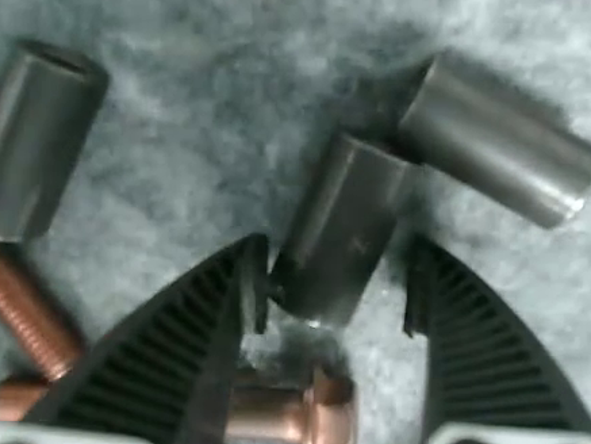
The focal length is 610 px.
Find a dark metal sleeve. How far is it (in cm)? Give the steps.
Pixel: (342, 213)
Edge pixels: (298, 317), (381, 148)
Apparent size = sqrt((381 - 298)^2 + (317 - 148)^2) = 188 px
Actual size: about 3.4 cm
Depth = focal length * actual size / apparent size = 610 * 3.4 / 188 = 11.0 cm
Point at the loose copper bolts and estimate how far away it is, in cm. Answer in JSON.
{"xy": [8, 303], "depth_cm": 11.8}
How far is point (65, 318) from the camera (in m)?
0.124
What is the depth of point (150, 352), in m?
0.091
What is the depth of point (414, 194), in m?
0.116
